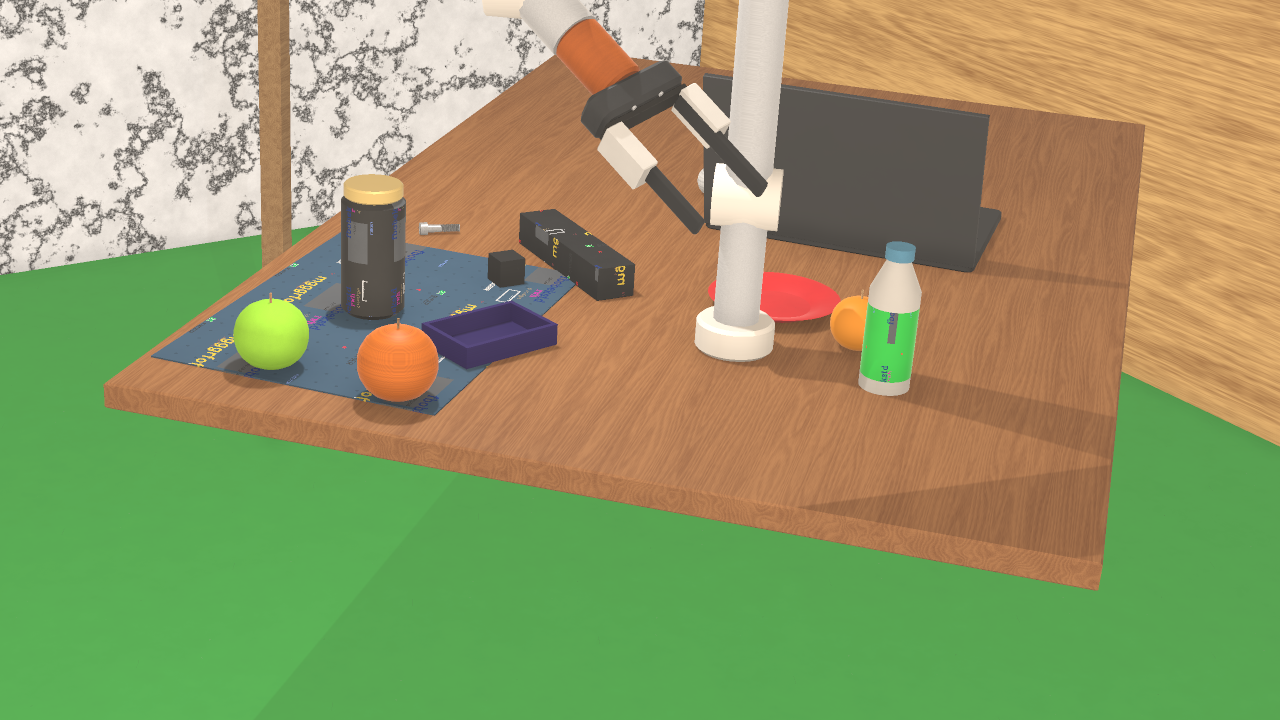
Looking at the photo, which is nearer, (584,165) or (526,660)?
(584,165)

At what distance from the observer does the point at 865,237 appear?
2.336 meters

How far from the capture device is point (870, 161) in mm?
2267

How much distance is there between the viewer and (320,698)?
2.982m

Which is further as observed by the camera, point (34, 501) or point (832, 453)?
point (34, 501)

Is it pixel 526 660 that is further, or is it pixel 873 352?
pixel 526 660

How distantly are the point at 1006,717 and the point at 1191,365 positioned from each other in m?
1.473

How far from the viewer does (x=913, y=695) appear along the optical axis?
10.162 ft

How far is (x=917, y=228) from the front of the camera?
2302 millimetres

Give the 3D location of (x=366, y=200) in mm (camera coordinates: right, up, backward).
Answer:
(-291, 169, -1998)

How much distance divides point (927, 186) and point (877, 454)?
0.539 metres

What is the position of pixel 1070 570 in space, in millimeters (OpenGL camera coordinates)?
(381, -186, -1665)

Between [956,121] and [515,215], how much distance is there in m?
0.578

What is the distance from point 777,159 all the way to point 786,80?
0.836 m

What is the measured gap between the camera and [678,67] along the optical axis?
3147 mm

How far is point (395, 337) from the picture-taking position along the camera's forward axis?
1833 mm

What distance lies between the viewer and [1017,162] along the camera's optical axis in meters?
2.765
